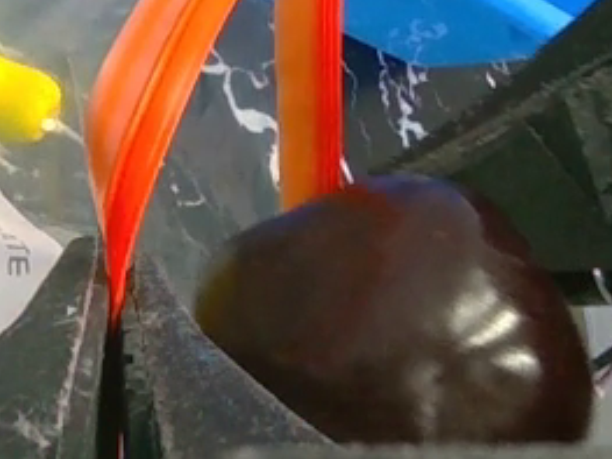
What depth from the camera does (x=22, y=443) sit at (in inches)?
2.88

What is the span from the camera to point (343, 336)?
15.2 centimetres

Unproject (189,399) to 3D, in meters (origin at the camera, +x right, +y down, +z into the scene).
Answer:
(-0.010, 0.014, 0.087)

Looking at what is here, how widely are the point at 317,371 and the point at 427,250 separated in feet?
0.081

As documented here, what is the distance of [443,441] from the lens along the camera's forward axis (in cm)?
14.9

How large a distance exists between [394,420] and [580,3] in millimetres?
452

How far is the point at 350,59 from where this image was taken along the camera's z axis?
22.02 inches

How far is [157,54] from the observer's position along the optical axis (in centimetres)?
12.3

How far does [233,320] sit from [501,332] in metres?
0.039

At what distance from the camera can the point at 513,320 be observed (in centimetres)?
15.6

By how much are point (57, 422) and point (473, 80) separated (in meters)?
0.586

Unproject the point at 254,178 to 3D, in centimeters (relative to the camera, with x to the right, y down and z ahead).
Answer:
(-2.6, -2.5, 49.6)

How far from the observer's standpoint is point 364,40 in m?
0.548

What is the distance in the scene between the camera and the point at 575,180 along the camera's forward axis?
202mm

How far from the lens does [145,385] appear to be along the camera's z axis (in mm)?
90

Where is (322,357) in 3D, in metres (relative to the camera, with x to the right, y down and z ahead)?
(0.002, 0.018, 0.152)
